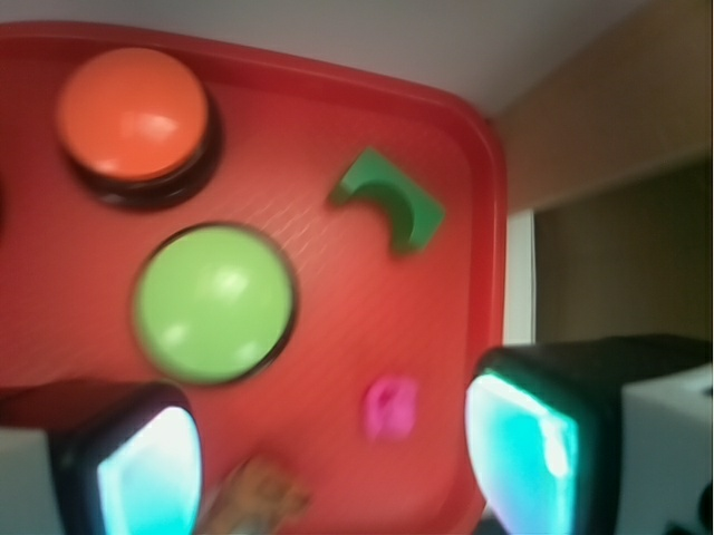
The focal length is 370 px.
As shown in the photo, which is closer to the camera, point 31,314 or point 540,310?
point 31,314

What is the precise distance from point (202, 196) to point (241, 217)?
28 millimetres

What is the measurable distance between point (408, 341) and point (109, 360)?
18.9 centimetres

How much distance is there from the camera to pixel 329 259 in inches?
9.75

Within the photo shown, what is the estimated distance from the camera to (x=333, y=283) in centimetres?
24.6

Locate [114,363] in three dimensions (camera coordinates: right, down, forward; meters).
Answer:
(-0.133, 0.054, 0.211)

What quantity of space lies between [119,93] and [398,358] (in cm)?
23.4

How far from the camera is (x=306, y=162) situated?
0.252 meters

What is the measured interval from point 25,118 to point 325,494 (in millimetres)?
307

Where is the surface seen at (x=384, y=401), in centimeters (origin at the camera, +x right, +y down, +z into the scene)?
(3.0, 8.5, 24.1)

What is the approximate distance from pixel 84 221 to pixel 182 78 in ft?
0.341

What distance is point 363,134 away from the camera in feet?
0.865

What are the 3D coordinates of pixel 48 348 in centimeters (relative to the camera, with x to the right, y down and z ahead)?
(-16.9, 4.4, 20.2)

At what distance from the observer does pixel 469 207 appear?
27.5 cm

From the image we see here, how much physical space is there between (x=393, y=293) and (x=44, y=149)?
243mm

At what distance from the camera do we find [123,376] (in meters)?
0.211

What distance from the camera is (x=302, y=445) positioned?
9.09 inches

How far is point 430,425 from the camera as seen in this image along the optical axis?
0.253m

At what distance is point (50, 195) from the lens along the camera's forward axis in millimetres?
212
